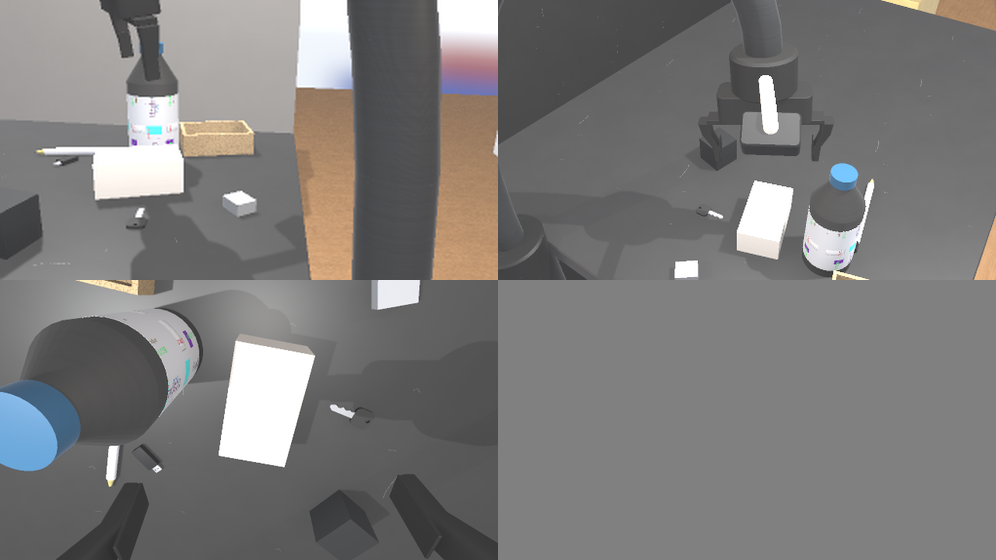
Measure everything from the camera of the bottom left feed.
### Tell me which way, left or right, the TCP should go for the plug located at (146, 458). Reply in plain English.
Horizontally, the plug located at (146, 458) is offset from the gripper to the left.

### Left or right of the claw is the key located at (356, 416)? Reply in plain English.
To line up with the key located at (356, 416), the gripper must shift right.

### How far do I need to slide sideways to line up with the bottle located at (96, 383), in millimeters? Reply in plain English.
With respect to the gripper tips, the lateral displacement of the bottle located at (96, 383) is 71 mm left.

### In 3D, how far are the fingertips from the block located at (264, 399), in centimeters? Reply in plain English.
The gap from the gripper tips to the block located at (264, 399) is around 9.8 cm.

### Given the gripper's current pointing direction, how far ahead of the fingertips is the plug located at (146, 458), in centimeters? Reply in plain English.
Moving straight along its axis, the tool tip reaches the level of the plug located at (146, 458) after 12.9 cm.

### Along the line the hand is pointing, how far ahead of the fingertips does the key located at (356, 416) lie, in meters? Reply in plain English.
Only counting the approach direction, the key located at (356, 416) is forward of the fingertip plane by 0.125 m.

